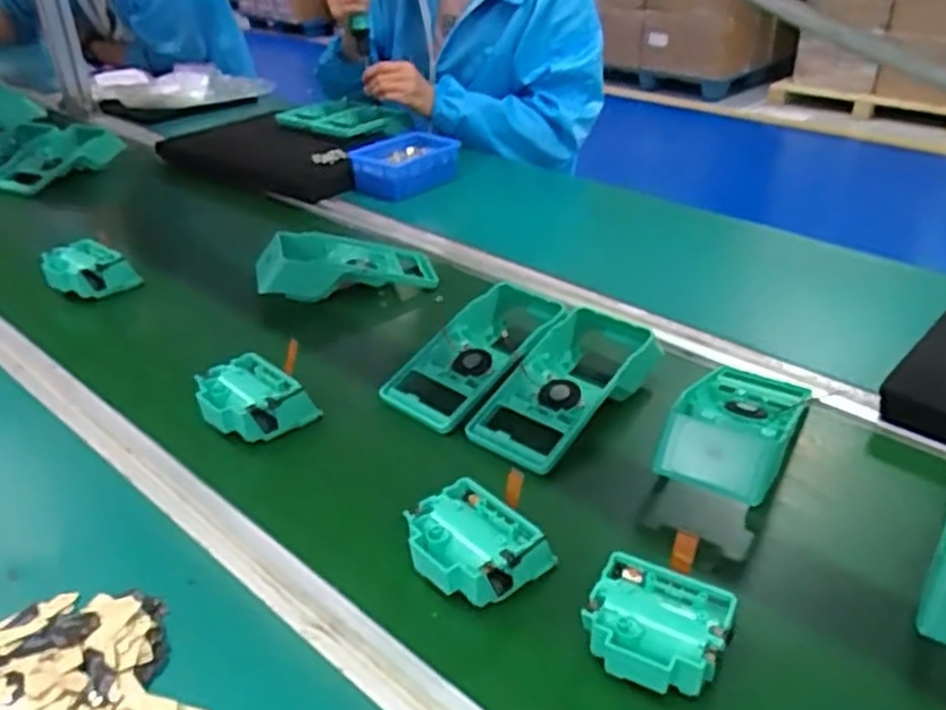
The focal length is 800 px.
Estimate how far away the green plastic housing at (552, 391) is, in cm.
66.2
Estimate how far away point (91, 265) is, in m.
0.845
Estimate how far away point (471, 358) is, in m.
0.688
